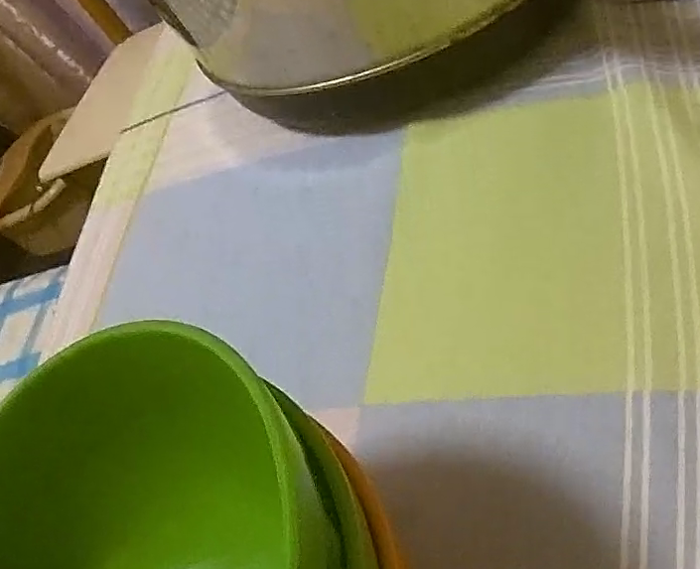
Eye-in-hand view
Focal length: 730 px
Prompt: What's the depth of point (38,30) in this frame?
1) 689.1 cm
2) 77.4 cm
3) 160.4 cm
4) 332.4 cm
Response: 3) 160.4 cm

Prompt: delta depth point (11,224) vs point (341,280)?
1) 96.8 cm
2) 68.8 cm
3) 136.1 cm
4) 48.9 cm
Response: 3) 136.1 cm

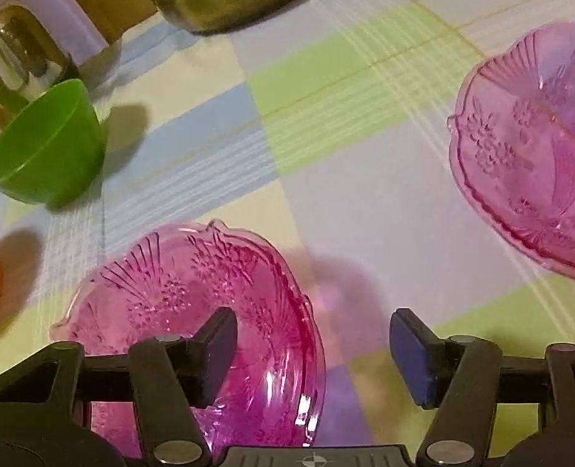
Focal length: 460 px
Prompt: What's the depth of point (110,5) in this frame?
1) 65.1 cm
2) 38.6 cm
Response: 1) 65.1 cm

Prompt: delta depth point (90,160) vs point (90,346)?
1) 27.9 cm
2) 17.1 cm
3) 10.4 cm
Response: 2) 17.1 cm

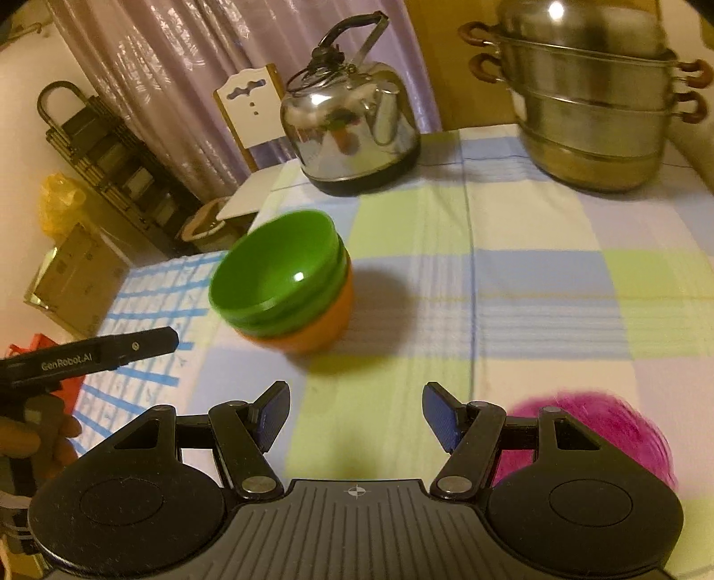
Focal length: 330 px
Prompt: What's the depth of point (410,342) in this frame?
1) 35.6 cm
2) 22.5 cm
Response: 1) 35.6 cm

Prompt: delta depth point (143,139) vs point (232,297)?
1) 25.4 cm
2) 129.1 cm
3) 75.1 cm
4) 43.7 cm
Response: 2) 129.1 cm

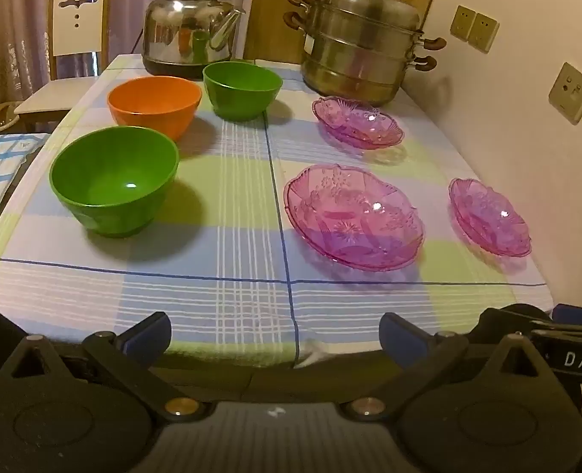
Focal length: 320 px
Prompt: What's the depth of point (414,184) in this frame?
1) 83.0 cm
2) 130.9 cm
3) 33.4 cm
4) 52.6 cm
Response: 4) 52.6 cm

